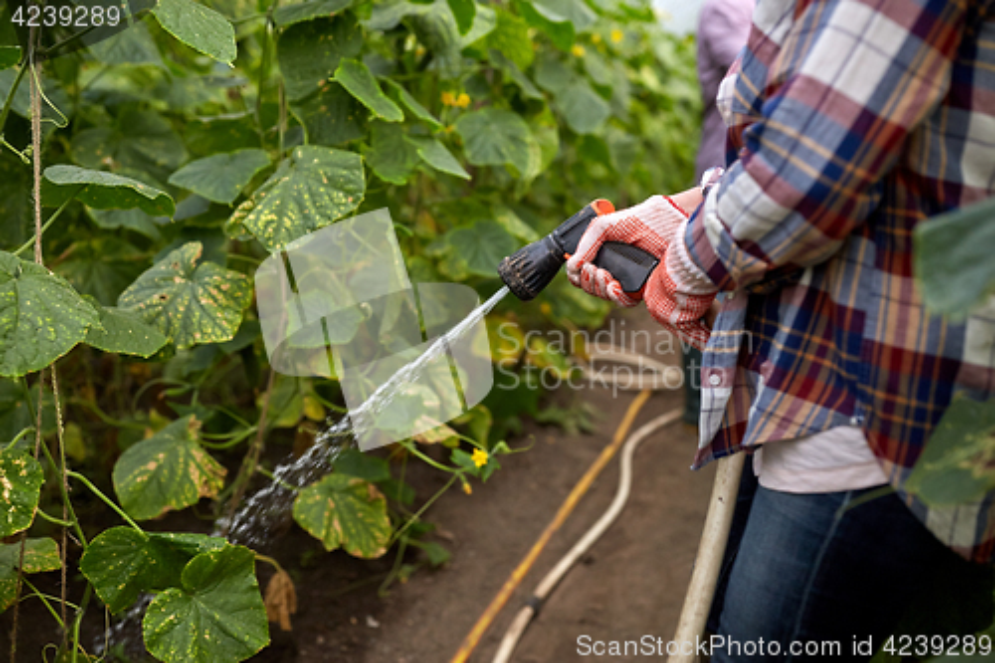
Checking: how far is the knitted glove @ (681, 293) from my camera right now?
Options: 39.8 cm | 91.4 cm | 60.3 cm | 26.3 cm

91.4 cm

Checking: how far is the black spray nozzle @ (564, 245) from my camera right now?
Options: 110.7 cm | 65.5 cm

110.7 cm

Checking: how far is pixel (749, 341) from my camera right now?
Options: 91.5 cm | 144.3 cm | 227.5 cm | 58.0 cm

91.5 cm

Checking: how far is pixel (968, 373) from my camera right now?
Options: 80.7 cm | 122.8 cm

80.7 cm

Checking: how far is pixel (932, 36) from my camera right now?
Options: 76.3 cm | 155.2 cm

76.3 cm

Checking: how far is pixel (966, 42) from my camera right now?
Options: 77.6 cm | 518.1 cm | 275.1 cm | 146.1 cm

77.6 cm

